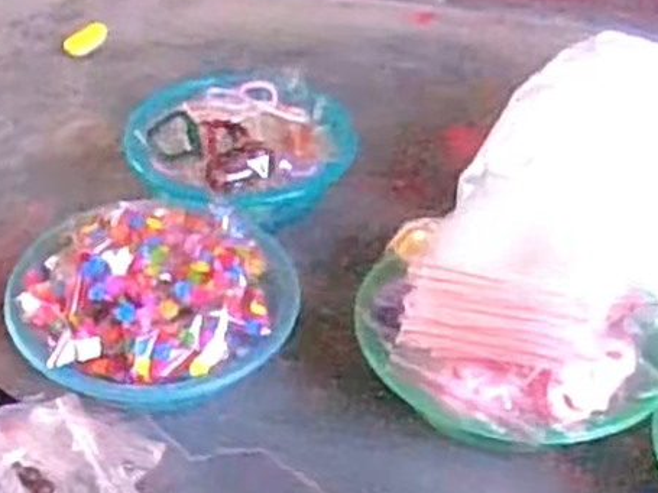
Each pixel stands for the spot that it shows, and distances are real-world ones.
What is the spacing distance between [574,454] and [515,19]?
76.7 cm

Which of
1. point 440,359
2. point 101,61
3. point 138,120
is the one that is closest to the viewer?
point 440,359

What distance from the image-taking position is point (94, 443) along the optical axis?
0.704 m

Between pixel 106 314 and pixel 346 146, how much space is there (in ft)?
1.091

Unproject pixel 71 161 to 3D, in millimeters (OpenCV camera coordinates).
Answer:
(-276, -92, 1114)

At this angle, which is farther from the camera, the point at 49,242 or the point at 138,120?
the point at 138,120

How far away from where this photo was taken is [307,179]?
1010mm

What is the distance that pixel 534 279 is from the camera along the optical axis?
870 mm

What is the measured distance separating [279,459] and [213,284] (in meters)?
0.150

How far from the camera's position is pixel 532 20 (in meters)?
1.460

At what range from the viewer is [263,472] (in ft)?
2.610

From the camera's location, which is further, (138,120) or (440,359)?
(138,120)

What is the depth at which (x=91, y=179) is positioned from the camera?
43.02 inches

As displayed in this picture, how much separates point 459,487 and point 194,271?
0.871 ft

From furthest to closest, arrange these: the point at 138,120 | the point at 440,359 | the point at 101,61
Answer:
1. the point at 101,61
2. the point at 138,120
3. the point at 440,359

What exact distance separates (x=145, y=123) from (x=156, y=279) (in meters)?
0.267

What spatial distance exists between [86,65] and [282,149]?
38.2 centimetres

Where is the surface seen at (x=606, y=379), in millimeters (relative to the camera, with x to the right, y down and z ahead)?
(196, 97, 800)

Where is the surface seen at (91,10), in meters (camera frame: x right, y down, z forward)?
(-0.313, -0.312, 1.383)

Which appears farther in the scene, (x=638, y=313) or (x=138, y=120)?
(x=138, y=120)

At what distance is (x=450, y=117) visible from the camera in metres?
1.182

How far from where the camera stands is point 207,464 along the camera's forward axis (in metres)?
0.791

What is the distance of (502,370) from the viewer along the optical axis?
80.5 centimetres
